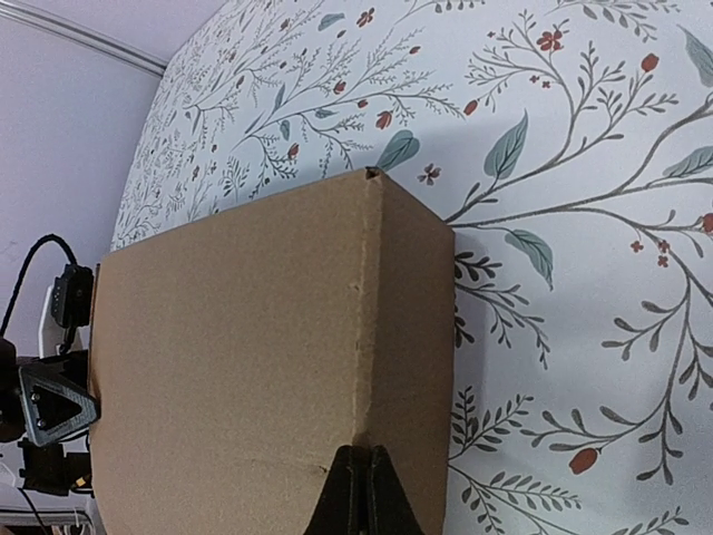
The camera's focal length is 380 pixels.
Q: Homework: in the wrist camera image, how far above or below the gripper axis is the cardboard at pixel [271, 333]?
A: up by 1.3 cm
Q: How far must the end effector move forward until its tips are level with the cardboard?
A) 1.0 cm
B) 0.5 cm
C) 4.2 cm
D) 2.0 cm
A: C)
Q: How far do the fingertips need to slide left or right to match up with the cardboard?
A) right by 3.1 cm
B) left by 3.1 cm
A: B)
